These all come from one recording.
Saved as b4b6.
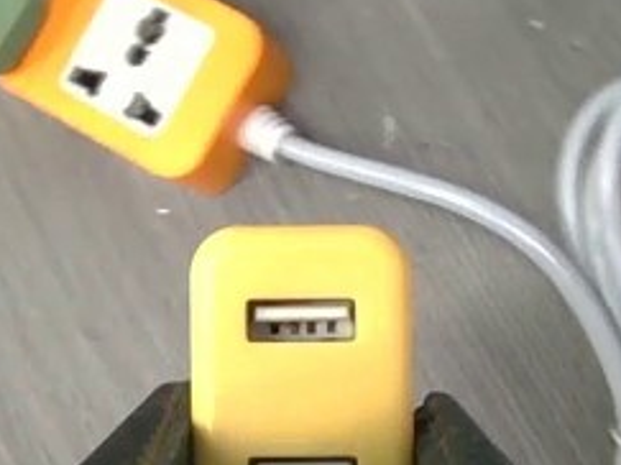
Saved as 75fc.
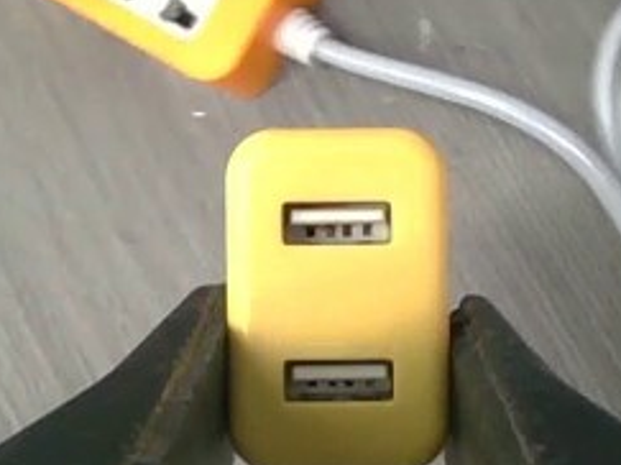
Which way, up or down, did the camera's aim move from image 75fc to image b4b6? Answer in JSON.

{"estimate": "up"}

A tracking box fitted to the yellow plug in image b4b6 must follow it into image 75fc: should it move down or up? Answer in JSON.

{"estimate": "up"}

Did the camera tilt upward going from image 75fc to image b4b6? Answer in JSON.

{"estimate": "yes"}

